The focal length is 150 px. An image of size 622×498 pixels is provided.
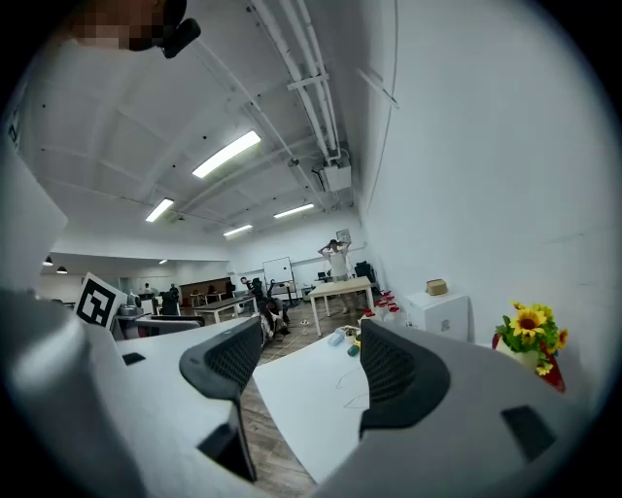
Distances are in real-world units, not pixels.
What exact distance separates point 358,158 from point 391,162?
5.674ft

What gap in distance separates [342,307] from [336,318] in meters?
0.695

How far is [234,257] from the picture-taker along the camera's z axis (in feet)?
20.480

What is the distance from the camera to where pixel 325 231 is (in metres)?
5.645

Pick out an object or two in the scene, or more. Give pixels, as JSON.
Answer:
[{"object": "glasses", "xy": [351, 386]}]

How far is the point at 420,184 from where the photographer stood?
87.7 centimetres

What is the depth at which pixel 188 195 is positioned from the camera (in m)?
3.437

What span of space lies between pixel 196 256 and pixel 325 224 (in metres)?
5.130

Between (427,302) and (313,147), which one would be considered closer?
(427,302)

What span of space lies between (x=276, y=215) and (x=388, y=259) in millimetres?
3438

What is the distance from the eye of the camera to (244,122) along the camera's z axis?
2020 millimetres

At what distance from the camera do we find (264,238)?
609.0 centimetres

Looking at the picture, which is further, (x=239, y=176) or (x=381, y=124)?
(x=239, y=176)

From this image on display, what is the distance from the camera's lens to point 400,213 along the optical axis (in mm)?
1416

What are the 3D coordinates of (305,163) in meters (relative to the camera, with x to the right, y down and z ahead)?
(-0.034, -1.933, 3.157)

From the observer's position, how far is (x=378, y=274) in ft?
12.427

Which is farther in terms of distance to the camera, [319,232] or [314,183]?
[319,232]

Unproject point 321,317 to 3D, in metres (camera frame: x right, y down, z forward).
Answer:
(0.330, 1.653, 3.261)
